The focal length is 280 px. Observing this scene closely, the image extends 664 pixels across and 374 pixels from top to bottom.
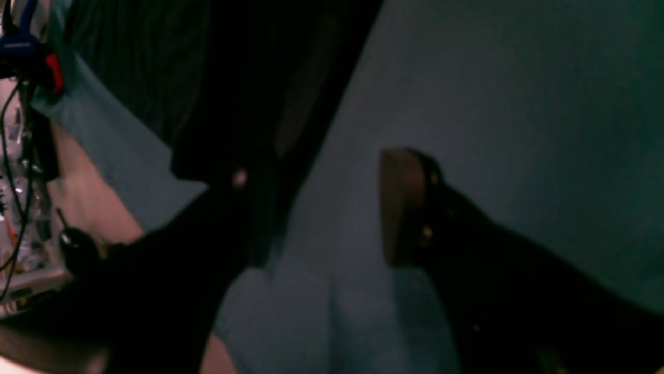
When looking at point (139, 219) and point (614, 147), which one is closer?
point (614, 147)

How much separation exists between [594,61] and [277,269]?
0.20 meters

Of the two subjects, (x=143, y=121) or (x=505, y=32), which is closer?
(x=505, y=32)

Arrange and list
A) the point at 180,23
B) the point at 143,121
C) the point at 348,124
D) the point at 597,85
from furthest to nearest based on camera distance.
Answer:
the point at 143,121 → the point at 180,23 → the point at 348,124 → the point at 597,85

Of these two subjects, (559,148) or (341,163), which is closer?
(559,148)

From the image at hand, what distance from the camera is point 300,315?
20.4 centimetres

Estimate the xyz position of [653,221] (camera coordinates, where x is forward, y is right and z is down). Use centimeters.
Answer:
(8.7, 10.0, 1.0)

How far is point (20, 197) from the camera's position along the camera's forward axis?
1.926 feet

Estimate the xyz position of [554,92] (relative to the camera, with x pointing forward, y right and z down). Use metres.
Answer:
(0.094, 0.073, -0.033)

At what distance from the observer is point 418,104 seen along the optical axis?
12.1 centimetres

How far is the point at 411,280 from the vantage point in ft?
0.46

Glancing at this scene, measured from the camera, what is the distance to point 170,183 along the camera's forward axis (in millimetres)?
267

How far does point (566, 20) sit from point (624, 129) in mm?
39

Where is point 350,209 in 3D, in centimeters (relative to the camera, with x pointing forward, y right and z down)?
(15.4, 0.7, 1.1)

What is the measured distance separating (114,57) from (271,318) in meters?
0.29

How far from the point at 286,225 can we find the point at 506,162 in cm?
13.0

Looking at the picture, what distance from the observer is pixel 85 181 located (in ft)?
1.38

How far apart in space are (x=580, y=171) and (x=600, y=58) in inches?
1.41

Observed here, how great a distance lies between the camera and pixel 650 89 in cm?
8.1

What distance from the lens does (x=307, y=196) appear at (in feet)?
0.56

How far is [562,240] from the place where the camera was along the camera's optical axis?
4.05 inches

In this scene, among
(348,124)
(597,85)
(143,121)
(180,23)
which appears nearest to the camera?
(597,85)

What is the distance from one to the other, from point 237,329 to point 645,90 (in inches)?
11.95
